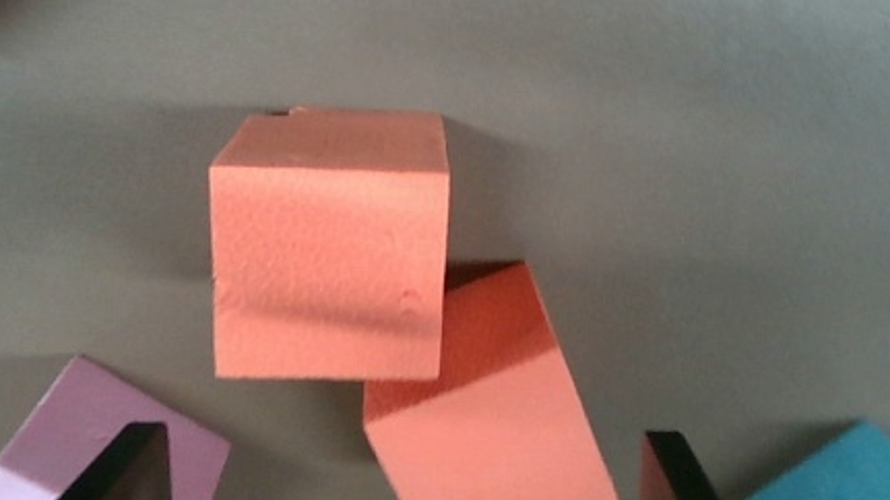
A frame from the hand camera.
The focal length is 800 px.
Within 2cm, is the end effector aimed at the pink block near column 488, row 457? nope
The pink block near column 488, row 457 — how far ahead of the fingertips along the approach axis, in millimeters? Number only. 63
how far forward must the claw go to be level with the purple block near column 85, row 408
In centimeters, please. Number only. 9.1
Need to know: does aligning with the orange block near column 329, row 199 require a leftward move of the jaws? yep
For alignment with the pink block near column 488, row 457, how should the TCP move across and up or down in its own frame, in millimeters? 19 right and 26 down
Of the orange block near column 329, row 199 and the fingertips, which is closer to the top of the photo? the orange block near column 329, row 199
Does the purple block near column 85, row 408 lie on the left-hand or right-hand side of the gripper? left
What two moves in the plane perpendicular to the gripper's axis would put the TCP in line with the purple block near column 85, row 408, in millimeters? 110 left and 24 down
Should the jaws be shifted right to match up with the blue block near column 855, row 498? yep
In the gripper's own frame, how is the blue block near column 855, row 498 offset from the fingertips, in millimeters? 154 right, 68 down and 117 forward
